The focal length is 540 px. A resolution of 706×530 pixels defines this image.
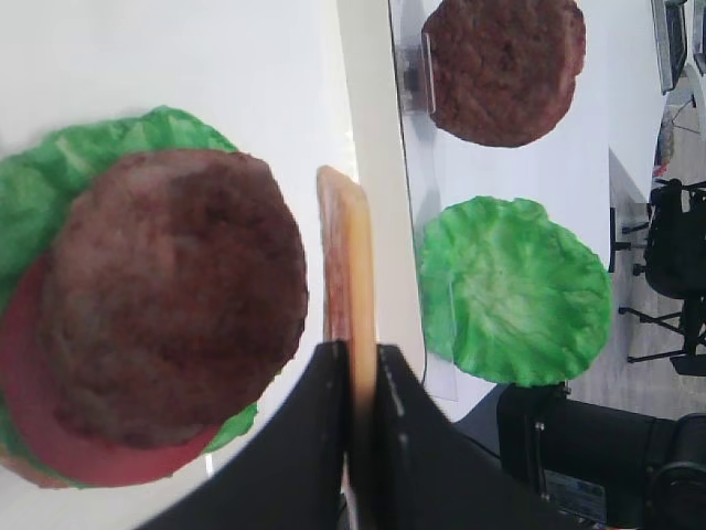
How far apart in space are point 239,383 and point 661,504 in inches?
15.20

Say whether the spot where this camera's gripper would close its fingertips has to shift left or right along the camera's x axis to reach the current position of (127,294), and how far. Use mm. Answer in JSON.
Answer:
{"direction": "left", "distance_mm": 60}

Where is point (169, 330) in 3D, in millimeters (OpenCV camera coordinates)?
(-53, 25, 155)

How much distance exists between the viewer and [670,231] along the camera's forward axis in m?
2.66

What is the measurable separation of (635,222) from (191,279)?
3579 mm

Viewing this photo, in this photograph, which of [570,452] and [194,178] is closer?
[194,178]

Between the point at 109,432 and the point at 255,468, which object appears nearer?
the point at 255,468

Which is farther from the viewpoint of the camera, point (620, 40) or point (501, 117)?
point (620, 40)

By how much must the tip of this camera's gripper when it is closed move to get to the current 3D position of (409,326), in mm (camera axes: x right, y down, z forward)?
(30, 19, 176)

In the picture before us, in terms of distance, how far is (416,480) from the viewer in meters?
0.07

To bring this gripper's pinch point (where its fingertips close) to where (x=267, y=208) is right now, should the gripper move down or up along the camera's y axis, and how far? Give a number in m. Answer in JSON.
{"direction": "up", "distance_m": 0.039}

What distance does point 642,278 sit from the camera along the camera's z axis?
3.44 metres

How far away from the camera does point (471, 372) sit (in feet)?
1.14

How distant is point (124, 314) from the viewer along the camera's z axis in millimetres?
143

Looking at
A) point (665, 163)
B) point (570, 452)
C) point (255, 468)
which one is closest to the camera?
point (255, 468)

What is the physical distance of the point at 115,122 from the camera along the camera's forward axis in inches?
6.31

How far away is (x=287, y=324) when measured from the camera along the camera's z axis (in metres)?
0.19

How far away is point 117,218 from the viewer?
139mm

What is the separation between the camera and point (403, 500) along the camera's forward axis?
6.4 cm

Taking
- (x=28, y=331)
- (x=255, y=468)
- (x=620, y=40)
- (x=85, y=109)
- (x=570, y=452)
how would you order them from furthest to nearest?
(x=620, y=40), (x=570, y=452), (x=85, y=109), (x=28, y=331), (x=255, y=468)

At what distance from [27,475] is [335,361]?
0.11m

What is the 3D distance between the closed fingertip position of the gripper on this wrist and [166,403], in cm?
6.7

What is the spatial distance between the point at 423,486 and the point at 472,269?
0.27 meters

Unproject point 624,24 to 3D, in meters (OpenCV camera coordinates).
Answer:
(0.412, -0.330, 0.831)

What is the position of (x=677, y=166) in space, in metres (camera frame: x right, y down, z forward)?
(2.078, -0.483, 3.503)

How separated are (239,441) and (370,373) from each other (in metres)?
0.16

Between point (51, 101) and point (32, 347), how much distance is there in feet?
0.26
